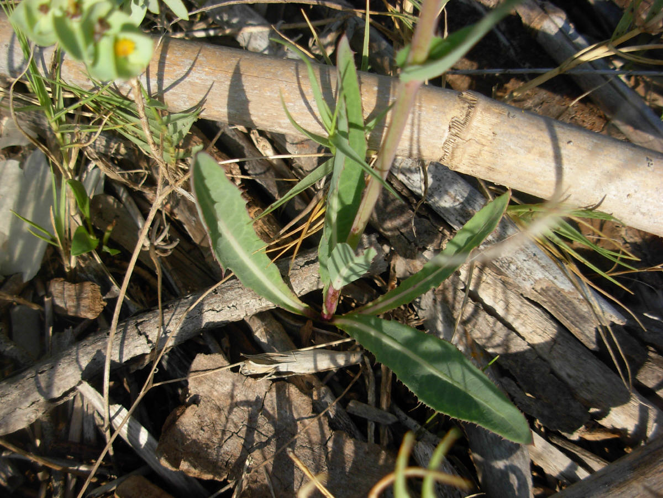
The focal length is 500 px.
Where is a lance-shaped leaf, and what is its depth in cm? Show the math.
Position in the image: (342, 162)
Edges: (326, 288), (346, 39)
Span in pixels = √((346 − 326)² + (288 − 39)²) = 250 px
Physical span ≈ 6.8 cm
Distance = focal length × physical span ÷ span in pixels = 500 × 6.8 ÷ 250 = 13.6 cm
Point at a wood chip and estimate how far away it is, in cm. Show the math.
Position in the image: (76, 298)
Edges: (48, 289), (104, 306)
Span in pixels = √((104 − 48)² + (306 − 289)²) = 59 px
Physical span ≈ 2.0 cm
Distance = focal length × physical span ÷ span in pixels = 500 × 2.0 ÷ 59 = 16.9 cm
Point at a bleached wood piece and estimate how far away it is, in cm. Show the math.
Position in the image: (516, 259)
Edges: (397, 159), (596, 325)
Span in pixels = √((596 − 397)² + (325 − 159)²) = 259 px
Physical span ≈ 8.4 cm
Distance = focal length × physical span ÷ span in pixels = 500 × 8.4 ÷ 259 = 16.2 cm
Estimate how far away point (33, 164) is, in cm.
17.9
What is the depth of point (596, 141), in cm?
14.6
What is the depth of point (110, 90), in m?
0.152
